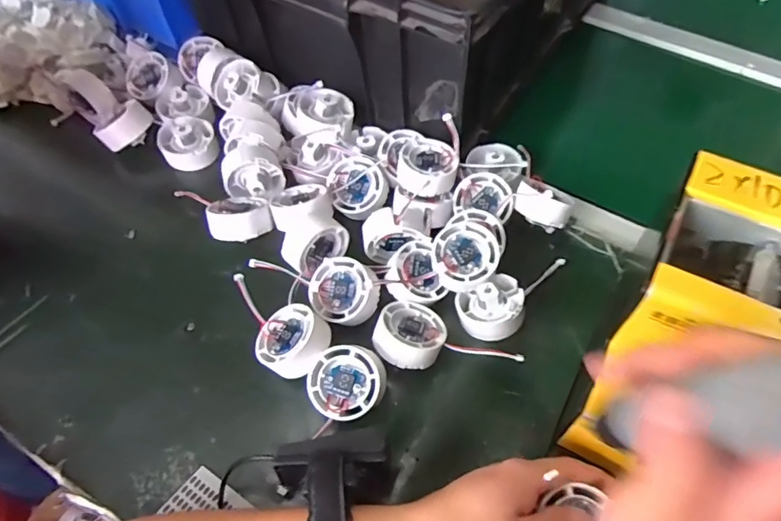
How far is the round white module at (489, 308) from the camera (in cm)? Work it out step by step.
Opposite edges: (454, 306), (524, 306)
True span ~ 5.7 cm
Apparent span = 524 - 454 = 70 px
Focal length ~ 500 px
Distance = focal length * true span / apparent span = 500 * 5.7 / 70 = 40.7 cm
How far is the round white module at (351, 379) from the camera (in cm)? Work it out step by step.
Opposite edges: (305, 382), (386, 382)
True span ~ 6.1 cm
Apparent span = 386 - 305 = 81 px
Distance = focal length * true span / apparent span = 500 * 6.1 / 81 = 37.7 cm
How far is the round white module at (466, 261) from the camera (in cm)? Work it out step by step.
Opposite edges: (464, 222), (464, 291)
True span ~ 5.8 cm
Apparent span = 291 - 222 = 69 px
Distance = focal length * true span / apparent span = 500 * 5.8 / 69 = 42.0 cm
